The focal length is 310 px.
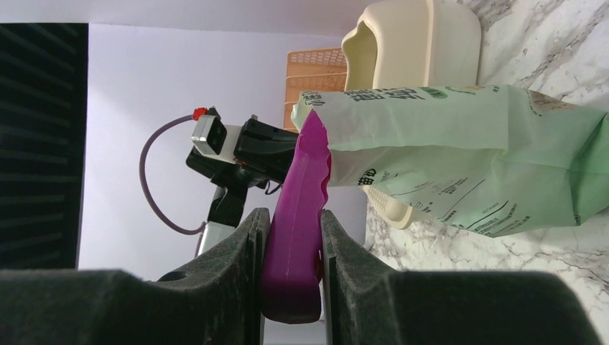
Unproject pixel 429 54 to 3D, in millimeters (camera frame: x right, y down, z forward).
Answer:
(157, -153, 396)

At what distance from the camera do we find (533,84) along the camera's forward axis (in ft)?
1.088

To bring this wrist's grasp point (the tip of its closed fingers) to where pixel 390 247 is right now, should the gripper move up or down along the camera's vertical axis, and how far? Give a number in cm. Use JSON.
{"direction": "down", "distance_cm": 15.8}

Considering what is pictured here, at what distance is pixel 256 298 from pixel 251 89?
998mm

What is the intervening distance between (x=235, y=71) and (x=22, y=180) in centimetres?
213.1

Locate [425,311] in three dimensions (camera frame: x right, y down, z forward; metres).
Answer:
(0.012, 0.014, 0.031)

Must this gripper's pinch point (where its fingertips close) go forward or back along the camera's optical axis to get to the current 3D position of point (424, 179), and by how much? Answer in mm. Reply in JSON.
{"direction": "forward", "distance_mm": 60}

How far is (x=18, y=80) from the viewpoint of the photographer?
210.3 cm

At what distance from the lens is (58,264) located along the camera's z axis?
8.115ft

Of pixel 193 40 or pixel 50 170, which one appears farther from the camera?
pixel 50 170

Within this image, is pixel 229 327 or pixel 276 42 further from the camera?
pixel 276 42

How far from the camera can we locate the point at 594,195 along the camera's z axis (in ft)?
0.759

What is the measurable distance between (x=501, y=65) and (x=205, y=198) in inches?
34.55

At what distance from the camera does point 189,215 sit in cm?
101.6

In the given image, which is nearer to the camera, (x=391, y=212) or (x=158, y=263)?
(x=391, y=212)

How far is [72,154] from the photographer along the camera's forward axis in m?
2.550

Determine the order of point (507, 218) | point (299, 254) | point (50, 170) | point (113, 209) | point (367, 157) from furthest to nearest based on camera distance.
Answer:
point (50, 170), point (113, 209), point (507, 218), point (367, 157), point (299, 254)

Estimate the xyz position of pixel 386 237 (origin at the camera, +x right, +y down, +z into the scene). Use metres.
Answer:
(0.201, 0.159, 0.787)

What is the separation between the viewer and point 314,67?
978 mm

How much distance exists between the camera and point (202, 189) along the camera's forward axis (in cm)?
101.5

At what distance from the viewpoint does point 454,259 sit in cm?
46.8

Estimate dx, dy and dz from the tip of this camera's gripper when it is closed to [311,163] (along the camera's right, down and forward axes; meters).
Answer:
(0.008, -0.024, 0.009)

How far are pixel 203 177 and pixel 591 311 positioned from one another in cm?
95.7

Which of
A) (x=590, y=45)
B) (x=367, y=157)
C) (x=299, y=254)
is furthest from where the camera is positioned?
(x=590, y=45)

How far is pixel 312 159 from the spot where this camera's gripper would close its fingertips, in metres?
0.031

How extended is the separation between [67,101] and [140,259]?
2205mm

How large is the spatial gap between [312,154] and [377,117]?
0.053 metres
